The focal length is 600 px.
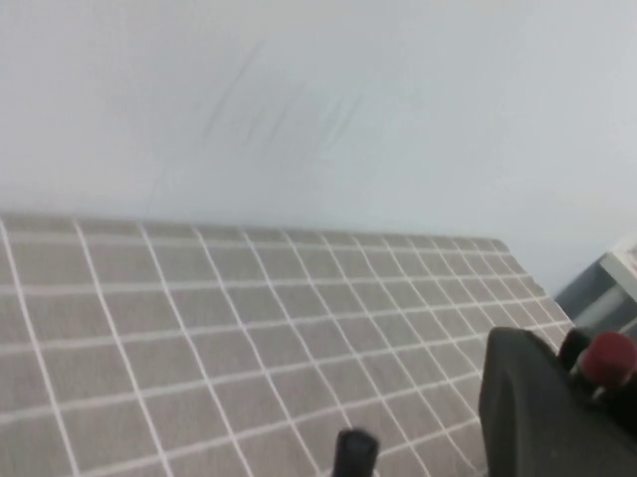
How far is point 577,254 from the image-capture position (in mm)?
1010

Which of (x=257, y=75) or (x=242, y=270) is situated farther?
(x=242, y=270)

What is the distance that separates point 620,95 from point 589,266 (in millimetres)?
453

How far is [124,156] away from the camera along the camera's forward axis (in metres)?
0.410

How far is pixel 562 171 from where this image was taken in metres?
0.761

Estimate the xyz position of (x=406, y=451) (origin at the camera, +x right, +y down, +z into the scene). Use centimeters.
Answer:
(6.8, 14.8, 43.7)

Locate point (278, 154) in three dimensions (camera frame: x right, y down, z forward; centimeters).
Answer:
(-2.7, -7.4, 48.2)

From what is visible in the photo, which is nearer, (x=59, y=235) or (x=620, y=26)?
(x=59, y=235)

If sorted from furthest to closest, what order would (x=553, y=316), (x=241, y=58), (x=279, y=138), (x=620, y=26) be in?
1. (x=553, y=316)
2. (x=620, y=26)
3. (x=279, y=138)
4. (x=241, y=58)

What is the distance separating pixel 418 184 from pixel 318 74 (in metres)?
0.218

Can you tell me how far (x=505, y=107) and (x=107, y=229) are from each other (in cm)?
38.9

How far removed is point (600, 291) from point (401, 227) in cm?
60.6

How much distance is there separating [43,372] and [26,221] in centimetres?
11.6

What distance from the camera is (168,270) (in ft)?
1.436

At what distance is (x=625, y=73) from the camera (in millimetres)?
656

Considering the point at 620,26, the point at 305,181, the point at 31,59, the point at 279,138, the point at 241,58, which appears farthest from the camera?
the point at 620,26

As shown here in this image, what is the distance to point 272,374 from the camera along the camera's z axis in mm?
421

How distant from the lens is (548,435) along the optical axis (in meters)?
0.073

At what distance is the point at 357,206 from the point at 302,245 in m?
0.077

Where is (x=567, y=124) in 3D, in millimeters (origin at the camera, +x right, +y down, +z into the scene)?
(285, -136, 678)

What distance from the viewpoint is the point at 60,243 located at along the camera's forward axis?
1.317 ft

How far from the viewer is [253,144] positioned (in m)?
0.460
